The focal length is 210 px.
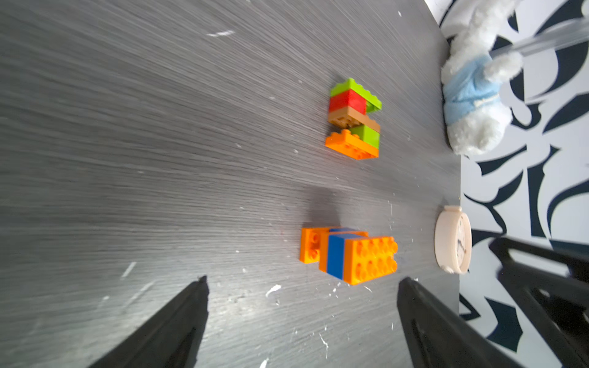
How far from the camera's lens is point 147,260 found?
0.438 feet

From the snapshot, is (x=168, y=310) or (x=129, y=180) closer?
(x=168, y=310)

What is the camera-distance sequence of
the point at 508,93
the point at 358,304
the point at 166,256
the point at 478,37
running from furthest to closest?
1. the point at 508,93
2. the point at 478,37
3. the point at 358,304
4. the point at 166,256

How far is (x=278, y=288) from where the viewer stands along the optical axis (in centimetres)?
19.5

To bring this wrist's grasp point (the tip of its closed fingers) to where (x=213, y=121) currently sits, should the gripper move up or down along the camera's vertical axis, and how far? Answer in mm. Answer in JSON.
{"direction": "up", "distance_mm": 92}

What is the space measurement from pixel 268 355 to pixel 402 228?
0.277m

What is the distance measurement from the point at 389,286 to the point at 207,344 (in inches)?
10.78

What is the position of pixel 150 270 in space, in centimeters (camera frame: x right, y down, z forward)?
(-9.8, 5.7, 13.4)

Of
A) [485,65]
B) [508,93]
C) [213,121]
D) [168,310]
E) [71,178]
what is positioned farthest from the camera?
[508,93]

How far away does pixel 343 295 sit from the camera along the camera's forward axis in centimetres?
25.4

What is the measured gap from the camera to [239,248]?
173mm

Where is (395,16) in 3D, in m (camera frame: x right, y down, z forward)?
(0.173, -0.272, 0.372)

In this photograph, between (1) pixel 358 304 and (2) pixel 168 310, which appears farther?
(1) pixel 358 304

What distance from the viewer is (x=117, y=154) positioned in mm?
126

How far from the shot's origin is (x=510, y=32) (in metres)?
0.530

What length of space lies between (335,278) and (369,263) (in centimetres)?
8.6

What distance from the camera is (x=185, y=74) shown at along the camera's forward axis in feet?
0.496

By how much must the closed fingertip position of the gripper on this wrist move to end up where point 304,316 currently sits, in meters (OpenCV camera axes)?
(0.005, 0.084, 0.119)

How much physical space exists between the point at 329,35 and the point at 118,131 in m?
0.238

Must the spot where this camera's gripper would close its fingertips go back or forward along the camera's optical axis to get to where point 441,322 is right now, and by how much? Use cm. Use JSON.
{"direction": "back", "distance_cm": 2.7}

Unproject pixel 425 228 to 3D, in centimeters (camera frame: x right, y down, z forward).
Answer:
(25.4, 9.7, 41.9)

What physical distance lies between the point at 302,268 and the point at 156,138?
16.9cm

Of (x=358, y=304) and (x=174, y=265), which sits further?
(x=358, y=304)

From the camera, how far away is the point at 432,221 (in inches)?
17.65

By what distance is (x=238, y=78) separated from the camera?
177 mm

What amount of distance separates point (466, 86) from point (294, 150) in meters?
0.469

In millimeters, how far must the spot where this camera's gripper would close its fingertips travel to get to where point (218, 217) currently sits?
95
